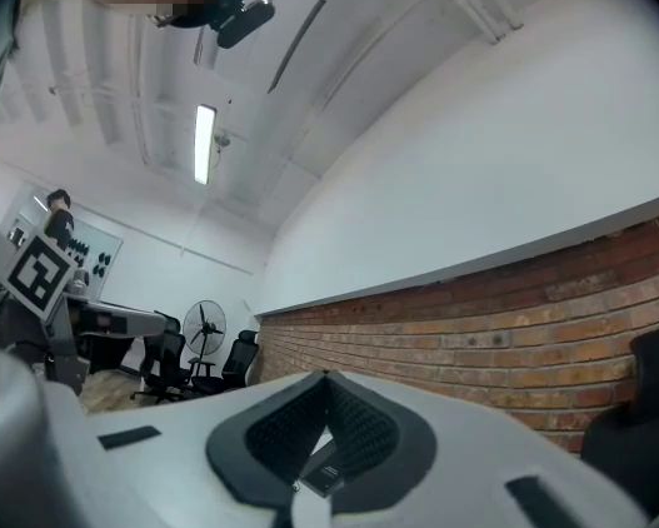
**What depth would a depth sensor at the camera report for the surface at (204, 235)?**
3.00 m

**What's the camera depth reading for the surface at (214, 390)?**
1.51 m

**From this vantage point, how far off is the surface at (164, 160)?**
2.51 m

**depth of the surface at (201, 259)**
2.86 m

